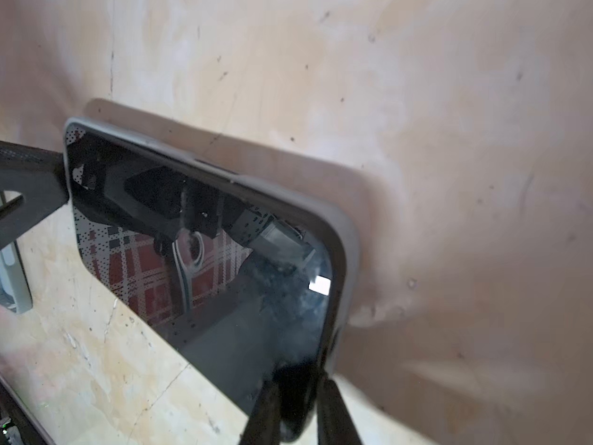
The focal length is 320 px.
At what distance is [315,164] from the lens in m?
0.09

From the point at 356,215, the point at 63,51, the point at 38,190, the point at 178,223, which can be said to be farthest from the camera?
the point at 63,51

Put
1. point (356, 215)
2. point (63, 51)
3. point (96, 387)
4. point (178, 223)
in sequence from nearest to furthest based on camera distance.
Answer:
point (356, 215) → point (178, 223) → point (63, 51) → point (96, 387)

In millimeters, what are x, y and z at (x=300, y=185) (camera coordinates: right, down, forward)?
(1, -10, 95)

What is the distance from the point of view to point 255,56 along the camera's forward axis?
9.4 cm

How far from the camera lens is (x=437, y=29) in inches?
2.69

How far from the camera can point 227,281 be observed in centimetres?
10.1

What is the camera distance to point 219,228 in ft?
0.32

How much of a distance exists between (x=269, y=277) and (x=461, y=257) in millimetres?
50

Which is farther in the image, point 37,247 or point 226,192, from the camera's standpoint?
point 37,247

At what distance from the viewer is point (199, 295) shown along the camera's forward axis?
0.364 feet

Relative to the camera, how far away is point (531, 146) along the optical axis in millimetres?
64

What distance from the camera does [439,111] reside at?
2.81 inches

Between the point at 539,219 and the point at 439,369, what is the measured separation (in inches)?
1.72

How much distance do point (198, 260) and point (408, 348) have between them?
0.232 ft

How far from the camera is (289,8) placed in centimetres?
8.6

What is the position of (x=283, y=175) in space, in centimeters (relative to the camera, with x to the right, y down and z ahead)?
(-0.4, -1.4, 9.8)

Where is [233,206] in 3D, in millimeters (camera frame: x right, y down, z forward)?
(-18, -4, 93)

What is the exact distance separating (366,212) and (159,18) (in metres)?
0.10

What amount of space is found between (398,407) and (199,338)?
0.231 feet

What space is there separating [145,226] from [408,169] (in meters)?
0.10

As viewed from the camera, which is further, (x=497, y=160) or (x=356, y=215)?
(x=356, y=215)
